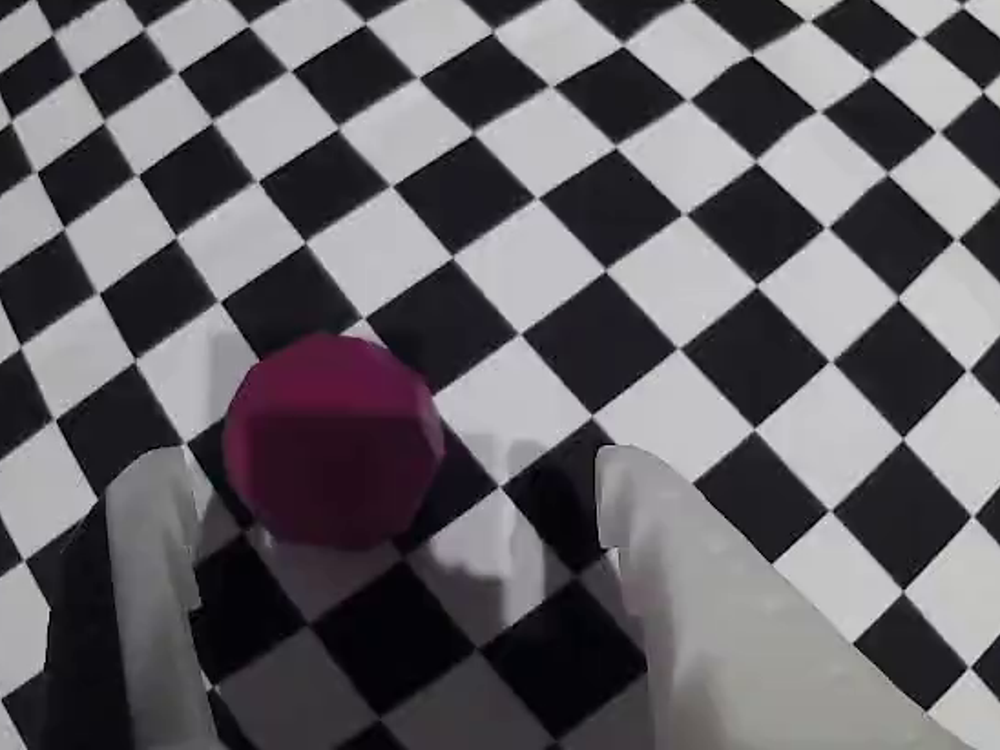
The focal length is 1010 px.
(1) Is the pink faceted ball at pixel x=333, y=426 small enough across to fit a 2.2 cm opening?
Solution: no
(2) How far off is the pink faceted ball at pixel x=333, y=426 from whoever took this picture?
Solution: 14.2 cm
